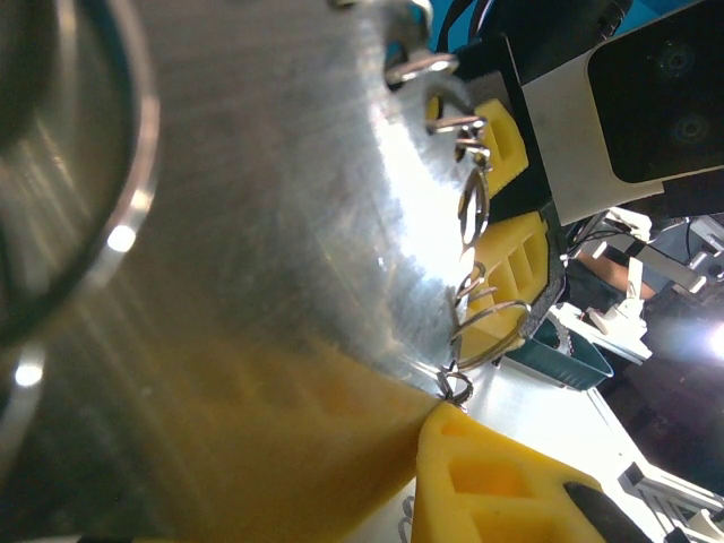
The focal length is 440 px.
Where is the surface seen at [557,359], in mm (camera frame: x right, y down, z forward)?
(374, 169, 840)

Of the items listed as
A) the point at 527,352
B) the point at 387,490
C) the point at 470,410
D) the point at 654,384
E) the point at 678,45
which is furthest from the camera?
the point at 654,384

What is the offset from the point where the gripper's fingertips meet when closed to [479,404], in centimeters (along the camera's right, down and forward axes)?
(17.8, 17.0, 58.0)

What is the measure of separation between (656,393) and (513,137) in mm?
3206

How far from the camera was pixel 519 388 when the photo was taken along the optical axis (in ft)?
2.556

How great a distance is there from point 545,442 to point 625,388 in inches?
93.79

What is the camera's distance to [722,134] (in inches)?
4.60

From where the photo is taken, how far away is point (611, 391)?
8.410ft

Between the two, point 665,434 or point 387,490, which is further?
point 665,434

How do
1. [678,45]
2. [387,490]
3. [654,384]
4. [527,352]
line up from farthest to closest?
1. [654,384]
2. [527,352]
3. [678,45]
4. [387,490]

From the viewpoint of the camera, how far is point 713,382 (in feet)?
8.704

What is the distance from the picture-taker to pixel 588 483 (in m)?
0.062

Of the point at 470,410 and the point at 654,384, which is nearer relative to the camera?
the point at 470,410

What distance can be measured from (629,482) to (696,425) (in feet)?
7.944

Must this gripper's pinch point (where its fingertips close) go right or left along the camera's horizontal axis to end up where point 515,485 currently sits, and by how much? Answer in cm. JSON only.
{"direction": "right", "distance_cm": 2.1}

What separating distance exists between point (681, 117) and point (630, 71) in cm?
1.9

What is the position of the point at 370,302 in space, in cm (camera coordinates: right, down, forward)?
(0.1, 0.5, 6.4)

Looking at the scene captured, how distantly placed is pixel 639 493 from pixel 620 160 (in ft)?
2.453

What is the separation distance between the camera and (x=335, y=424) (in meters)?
0.063

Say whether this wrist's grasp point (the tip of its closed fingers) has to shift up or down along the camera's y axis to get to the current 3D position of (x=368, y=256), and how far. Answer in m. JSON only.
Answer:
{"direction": "up", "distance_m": 0.036}

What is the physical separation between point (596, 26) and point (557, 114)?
97mm

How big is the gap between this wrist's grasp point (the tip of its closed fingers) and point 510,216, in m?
0.075

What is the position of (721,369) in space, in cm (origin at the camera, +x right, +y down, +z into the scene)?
(221.3, 60.6, 268.4)

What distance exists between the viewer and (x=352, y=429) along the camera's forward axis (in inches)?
2.60

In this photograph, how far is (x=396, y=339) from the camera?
70 mm

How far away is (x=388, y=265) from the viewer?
2.57 inches
